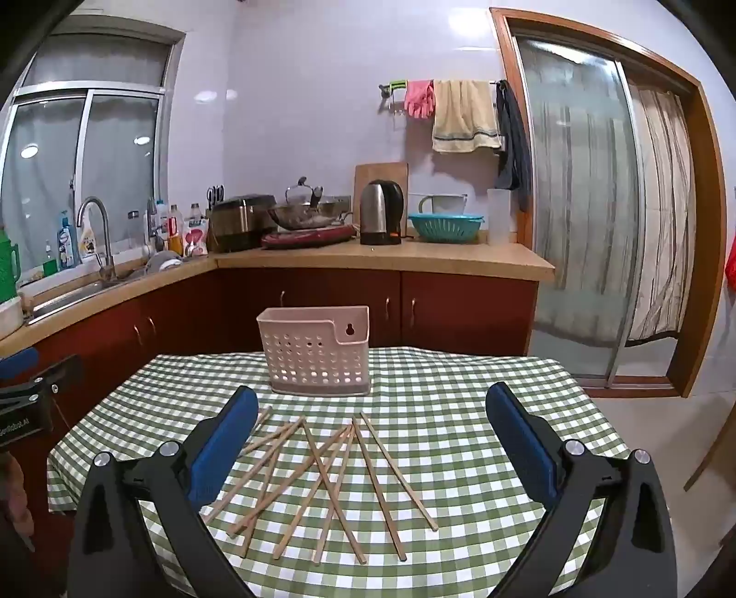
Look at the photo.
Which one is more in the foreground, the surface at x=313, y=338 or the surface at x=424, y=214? surface at x=313, y=338
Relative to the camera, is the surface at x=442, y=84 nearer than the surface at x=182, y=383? Nope
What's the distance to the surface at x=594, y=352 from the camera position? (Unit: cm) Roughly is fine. 132
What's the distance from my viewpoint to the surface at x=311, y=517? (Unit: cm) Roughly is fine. 25
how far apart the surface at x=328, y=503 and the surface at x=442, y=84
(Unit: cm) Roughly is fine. 140
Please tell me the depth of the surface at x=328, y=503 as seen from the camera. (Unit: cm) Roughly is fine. 27
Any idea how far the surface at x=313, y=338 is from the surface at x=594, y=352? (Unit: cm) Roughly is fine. 172
